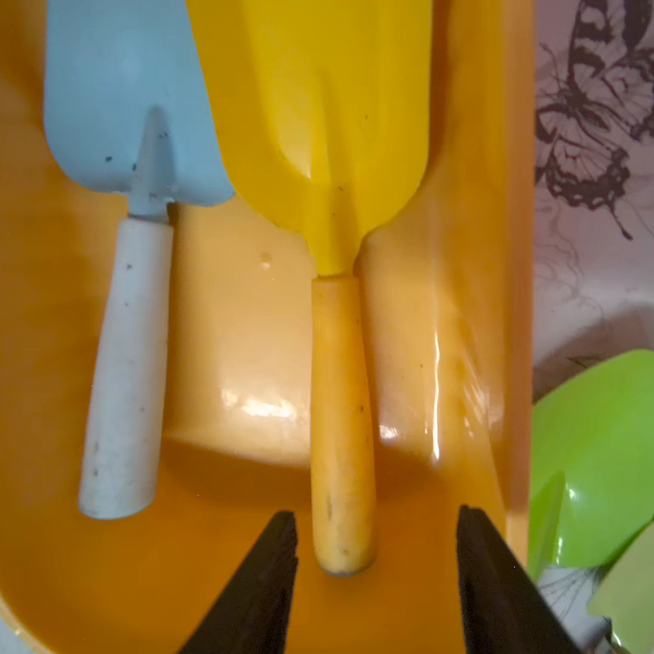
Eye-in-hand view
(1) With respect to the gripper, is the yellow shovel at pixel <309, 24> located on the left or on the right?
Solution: left
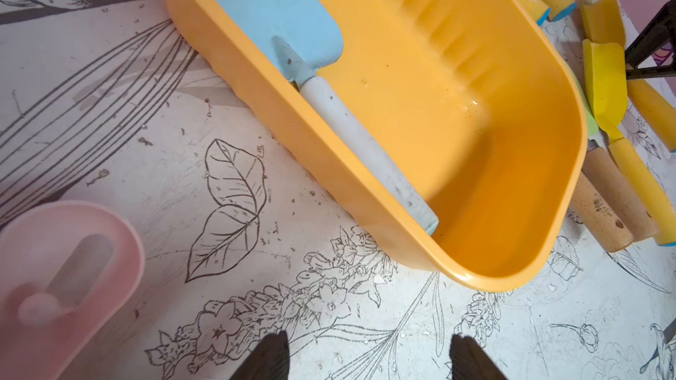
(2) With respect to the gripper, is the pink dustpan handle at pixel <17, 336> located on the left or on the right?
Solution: left
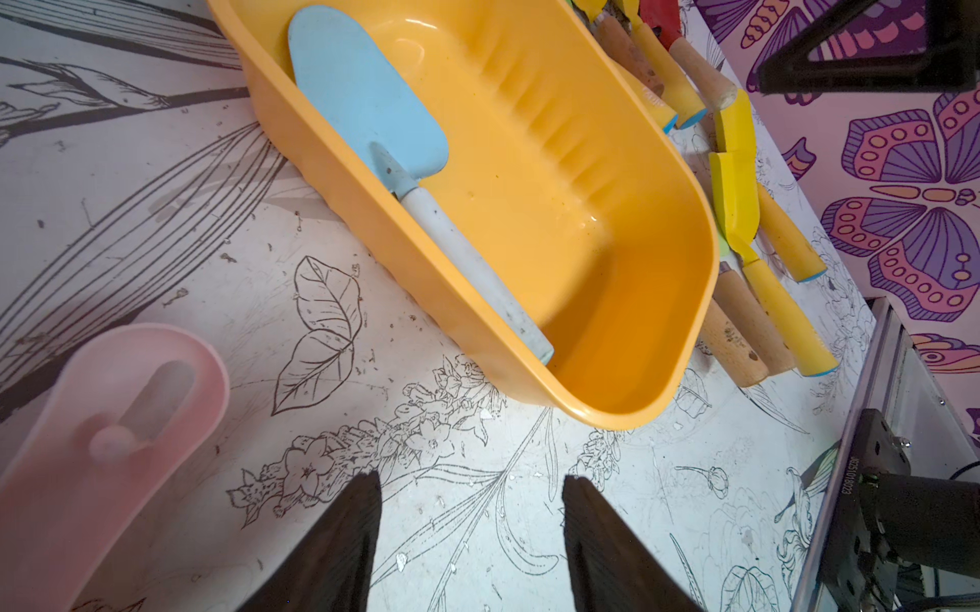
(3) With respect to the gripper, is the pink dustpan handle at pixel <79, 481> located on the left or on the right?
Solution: left
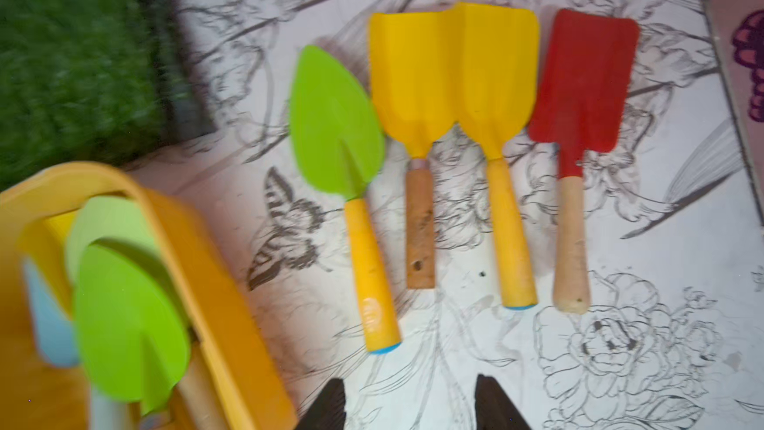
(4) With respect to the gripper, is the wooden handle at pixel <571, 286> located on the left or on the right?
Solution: right
